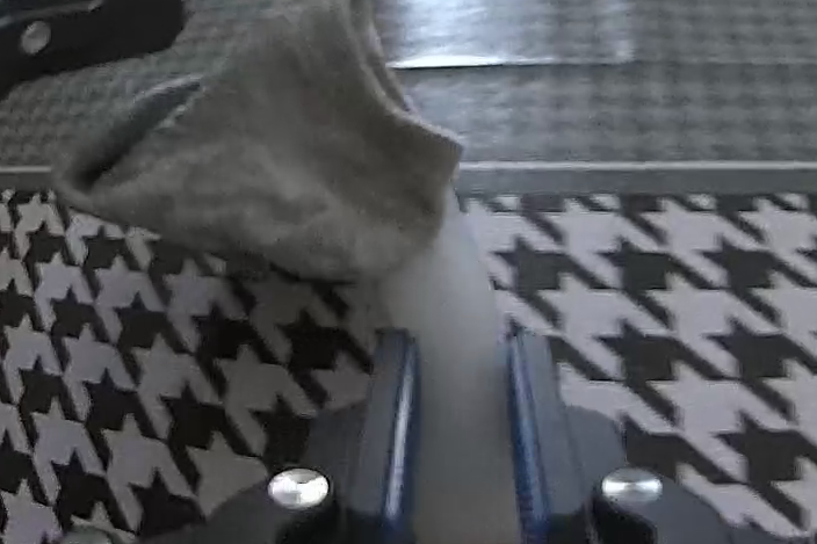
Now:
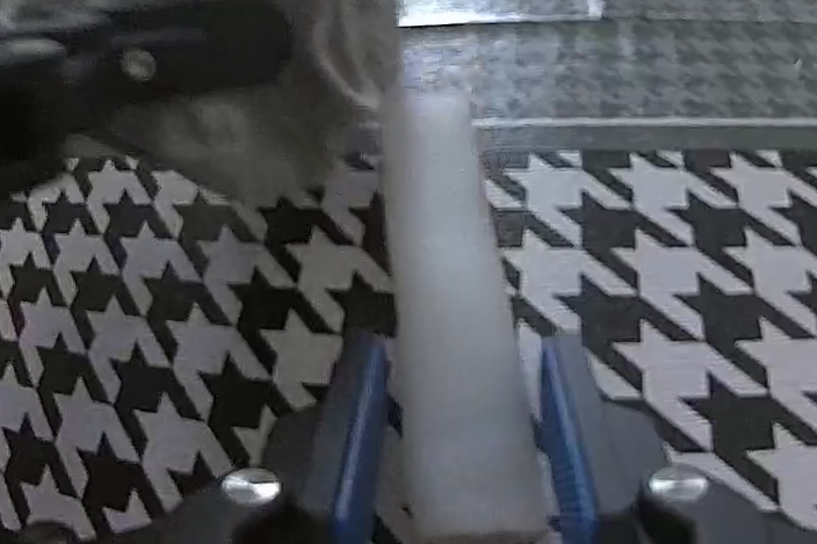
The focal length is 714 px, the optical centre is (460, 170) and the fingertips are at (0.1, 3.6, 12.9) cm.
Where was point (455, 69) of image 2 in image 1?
[491, 110]
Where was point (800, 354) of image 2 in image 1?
out of view
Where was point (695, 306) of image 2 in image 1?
[727, 346]
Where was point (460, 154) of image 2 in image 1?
[498, 197]
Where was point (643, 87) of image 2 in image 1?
[673, 131]
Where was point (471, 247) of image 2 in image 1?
[505, 288]
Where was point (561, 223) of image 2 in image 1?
[598, 266]
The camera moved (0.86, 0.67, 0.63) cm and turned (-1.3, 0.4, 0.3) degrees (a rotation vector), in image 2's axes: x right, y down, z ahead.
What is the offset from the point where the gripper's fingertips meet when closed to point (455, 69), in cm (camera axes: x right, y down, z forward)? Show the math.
Same point in image 1: (491, 110)
Lens distortion: small
Corrected for the turn = (491, 110) rotated by (1.3, -0.4, -0.3) degrees = (486, 94)
Parallax in x = 486 - 455 = 31 px
Pixels from centre = 486 - 460 = 26 px
Depth = (focal length · move right - pixels from centre · move ahead) / parallax = (714 · 0.86 - 26 · 0.63) / 31 = (614.04 - 16.38) / 31 = 597.66 / 31 = 19.3 cm
Right of the camera = (x - centre x) · depth / focal length = (455 - 460) · 19.3 / 714 = -0.1 cm
Down from the camera = (y - centre y) · depth / focal length = (69 - 170) · 19.3 / 714 = -2.7 cm
Offset = (right, down, depth) - fingertips = (-0.1, -2.7, 19.3) - (0.1, 3.6, 12.9) = (-0.2, -6.3, 6.4) cm
Between the fingers? no
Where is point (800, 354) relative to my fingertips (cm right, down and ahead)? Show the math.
Same point in image 1: out of view, so can't triangulate
Depth ≈ 12.5 cm
Right of the camera ≈ 6.7 cm
Down from the camera ≈ 3.6 cm
Offset = (right, down, depth) - fingertips = (6.7, 3.6, 12.5) - (0.1, 3.6, 12.9) = (6.6, 0.0, -0.4) cm
Between the fingers? no
